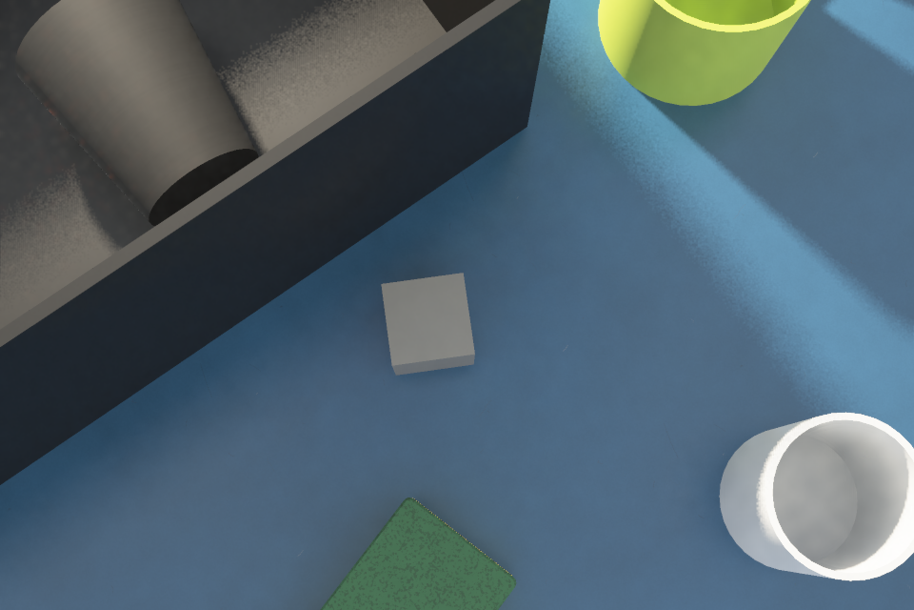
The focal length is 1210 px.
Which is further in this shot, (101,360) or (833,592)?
(833,592)

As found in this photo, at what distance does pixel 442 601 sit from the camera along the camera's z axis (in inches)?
21.22

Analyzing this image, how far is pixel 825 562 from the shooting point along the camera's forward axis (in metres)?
0.550

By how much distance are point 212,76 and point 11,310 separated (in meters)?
0.153

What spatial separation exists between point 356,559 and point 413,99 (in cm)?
22.7

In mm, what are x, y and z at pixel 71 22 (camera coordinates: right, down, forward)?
(-167, -122, 525)

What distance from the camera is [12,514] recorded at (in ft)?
1.876

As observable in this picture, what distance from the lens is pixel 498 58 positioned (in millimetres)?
479

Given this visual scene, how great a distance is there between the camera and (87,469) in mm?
575

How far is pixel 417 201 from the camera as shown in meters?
0.598

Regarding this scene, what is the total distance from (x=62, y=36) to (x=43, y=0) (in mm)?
102

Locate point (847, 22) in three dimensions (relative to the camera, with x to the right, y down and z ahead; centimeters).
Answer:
(19.8, -14.3, 61.4)

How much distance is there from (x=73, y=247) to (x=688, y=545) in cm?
32.8

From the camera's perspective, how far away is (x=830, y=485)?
0.570 metres

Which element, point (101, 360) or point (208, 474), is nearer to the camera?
point (101, 360)

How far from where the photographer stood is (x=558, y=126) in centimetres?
60.5

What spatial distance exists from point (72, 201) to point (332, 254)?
0.132 metres

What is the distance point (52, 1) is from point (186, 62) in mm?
121

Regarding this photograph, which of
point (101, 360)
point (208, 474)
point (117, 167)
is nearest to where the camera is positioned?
point (101, 360)

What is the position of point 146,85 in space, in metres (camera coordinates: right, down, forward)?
(-0.135, -0.095, 0.526)

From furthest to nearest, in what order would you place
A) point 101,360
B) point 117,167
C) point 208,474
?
point 208,474, point 117,167, point 101,360

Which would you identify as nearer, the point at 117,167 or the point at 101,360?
the point at 101,360

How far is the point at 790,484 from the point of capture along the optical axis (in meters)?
0.570
